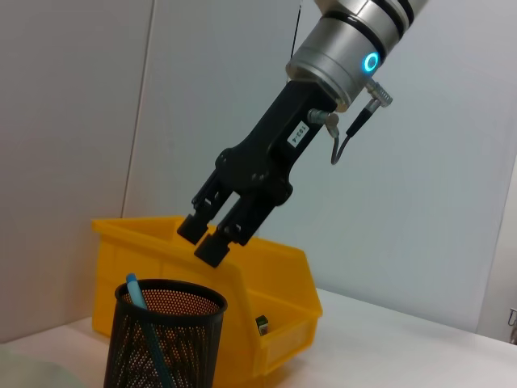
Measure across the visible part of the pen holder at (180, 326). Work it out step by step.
Real span ≈ 7.6 cm
Edge pixels: (112, 330), (218, 343)
Apparent span = √((218 − 112)² + (343 − 330)²) = 107 px
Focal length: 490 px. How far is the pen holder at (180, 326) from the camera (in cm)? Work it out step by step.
Distance = focal length × real span / apparent span = 490 × 7.6 / 107 = 34.8 cm
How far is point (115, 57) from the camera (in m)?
0.531
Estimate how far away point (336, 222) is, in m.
0.894
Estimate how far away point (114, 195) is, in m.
0.573
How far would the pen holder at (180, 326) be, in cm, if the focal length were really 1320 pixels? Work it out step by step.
Distance = focal length × real span / apparent span = 1320 × 7.6 / 107 = 93.8 cm
